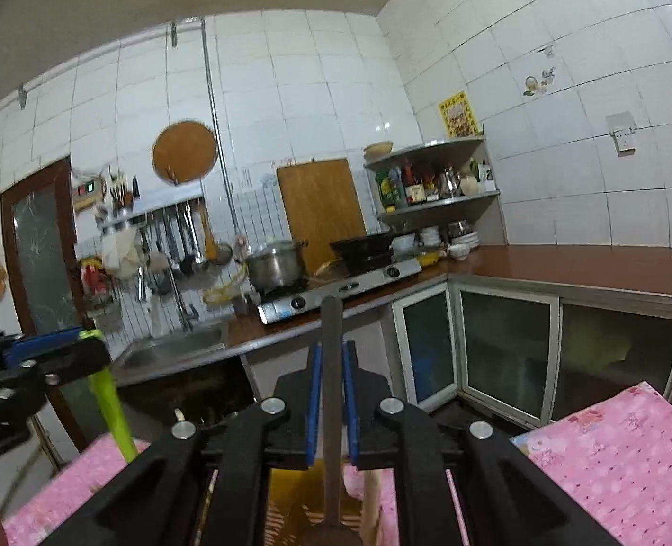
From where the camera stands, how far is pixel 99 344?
106mm

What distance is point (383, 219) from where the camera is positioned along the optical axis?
175.0 centimetres

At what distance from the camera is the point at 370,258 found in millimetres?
1312

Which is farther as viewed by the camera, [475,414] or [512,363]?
[475,414]

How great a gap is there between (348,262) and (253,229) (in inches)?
20.97

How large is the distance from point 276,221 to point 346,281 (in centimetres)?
60.5

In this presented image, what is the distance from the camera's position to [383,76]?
1.73 m

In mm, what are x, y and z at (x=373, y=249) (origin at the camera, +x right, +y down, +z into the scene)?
(168, -104, 1304)

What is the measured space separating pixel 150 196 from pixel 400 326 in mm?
1355

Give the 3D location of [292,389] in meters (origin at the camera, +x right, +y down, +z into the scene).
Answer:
(-0.014, 0.039, 0.091)

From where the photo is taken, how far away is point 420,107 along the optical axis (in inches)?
69.06

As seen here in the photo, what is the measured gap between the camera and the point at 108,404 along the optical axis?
0.361 feet

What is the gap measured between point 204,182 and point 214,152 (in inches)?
6.50

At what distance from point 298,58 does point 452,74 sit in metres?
0.98

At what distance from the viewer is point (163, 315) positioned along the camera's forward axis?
4.221 ft

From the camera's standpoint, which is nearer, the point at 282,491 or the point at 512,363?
the point at 282,491

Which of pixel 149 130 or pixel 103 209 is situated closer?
pixel 103 209

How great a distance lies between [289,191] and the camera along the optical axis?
1.52 metres

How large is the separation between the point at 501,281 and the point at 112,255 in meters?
1.65

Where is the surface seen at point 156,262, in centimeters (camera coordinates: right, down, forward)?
(-78.1, -4.6, 110.4)

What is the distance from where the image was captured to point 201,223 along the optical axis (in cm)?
133.0

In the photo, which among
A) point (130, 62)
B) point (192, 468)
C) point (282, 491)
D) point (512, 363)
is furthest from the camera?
point (130, 62)

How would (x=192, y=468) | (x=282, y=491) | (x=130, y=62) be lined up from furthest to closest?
1. (x=130, y=62)
2. (x=282, y=491)
3. (x=192, y=468)
